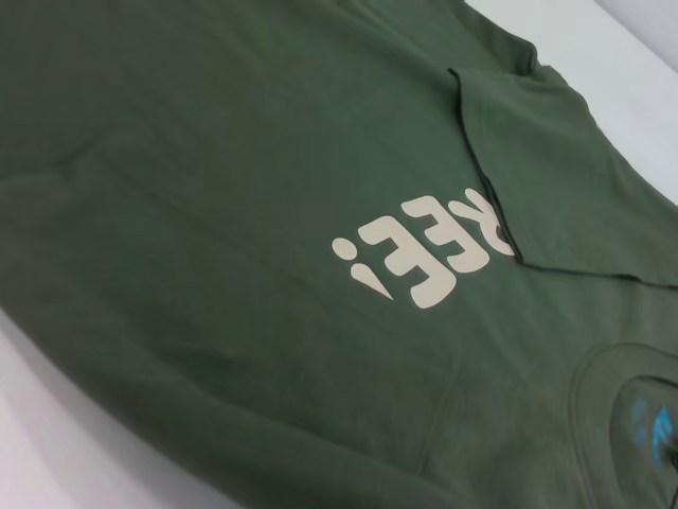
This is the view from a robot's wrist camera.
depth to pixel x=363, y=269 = 30.9 cm
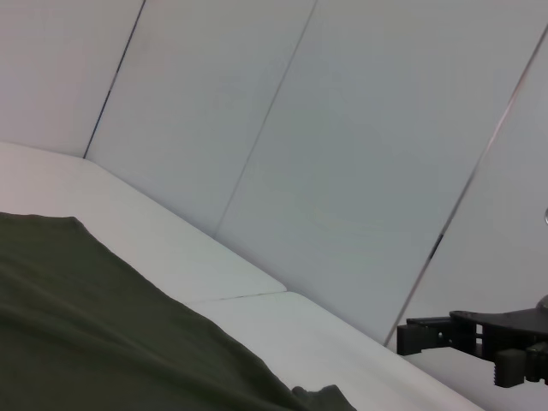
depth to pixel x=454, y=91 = 81.6 cm
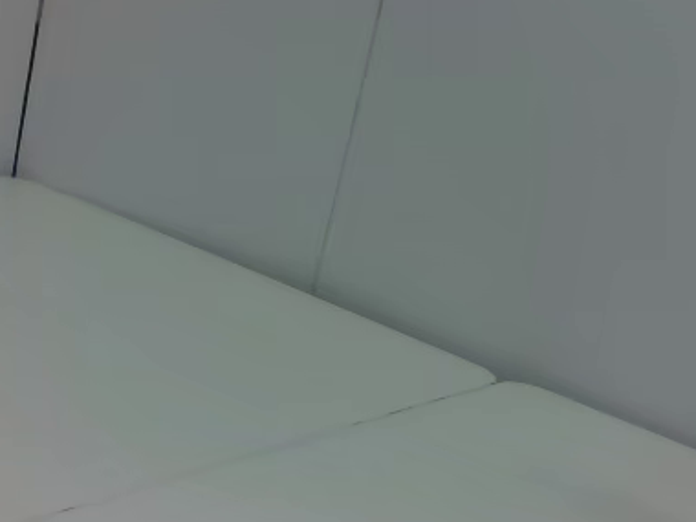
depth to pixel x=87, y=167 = 110.4 cm
